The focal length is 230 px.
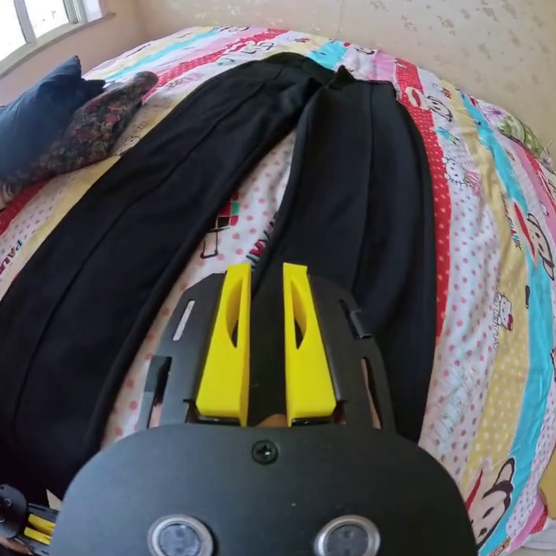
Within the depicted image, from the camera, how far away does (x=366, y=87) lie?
481 millimetres

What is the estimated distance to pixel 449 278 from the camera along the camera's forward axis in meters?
0.27

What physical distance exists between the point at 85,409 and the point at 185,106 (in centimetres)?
52.5

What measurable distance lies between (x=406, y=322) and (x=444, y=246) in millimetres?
158

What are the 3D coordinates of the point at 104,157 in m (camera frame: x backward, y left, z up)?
(-0.300, 0.307, 0.216)

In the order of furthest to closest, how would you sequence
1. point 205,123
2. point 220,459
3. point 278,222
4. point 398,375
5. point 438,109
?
1. point 438,109
2. point 205,123
3. point 278,222
4. point 398,375
5. point 220,459

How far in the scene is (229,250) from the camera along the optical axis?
0.26 m

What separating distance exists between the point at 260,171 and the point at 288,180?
5.2 centimetres

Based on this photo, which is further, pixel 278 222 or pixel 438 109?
pixel 438 109

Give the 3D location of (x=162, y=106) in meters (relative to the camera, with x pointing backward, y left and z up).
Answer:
(-0.373, 0.246, 0.373)

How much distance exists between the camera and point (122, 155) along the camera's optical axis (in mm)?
306

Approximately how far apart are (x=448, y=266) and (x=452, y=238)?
6.0 cm

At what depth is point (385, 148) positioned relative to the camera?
350 mm

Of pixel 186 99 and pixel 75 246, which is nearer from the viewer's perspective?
pixel 75 246

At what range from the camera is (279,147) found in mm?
347

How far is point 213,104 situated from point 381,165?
0.34 metres

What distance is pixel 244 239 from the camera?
272 millimetres

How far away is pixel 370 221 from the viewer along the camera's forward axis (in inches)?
10.96

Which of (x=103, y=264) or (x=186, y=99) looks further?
(x=186, y=99)

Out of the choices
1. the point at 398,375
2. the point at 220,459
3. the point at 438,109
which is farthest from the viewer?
the point at 438,109

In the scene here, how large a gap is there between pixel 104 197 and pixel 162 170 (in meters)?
0.10

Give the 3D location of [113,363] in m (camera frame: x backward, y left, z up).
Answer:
(-0.181, 0.162, -0.086)

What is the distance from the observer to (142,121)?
0.35 metres
